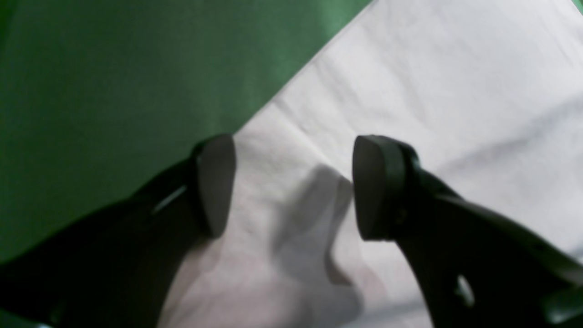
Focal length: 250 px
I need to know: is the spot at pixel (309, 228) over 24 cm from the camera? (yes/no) No
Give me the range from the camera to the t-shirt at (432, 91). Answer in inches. 6.1 in
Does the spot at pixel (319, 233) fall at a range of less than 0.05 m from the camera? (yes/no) No
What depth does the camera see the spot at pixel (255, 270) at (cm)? 10.8 cm
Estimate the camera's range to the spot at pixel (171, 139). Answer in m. 0.107 m
